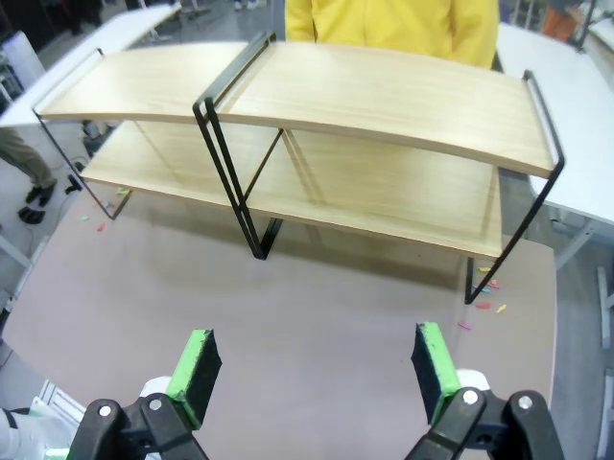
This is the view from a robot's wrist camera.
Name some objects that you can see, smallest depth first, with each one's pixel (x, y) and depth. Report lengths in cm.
1. white table: [314, 339]; 57.1 cm
2. white table: [579, 103]; 88.2 cm
3. white table: [118, 34]; 153.2 cm

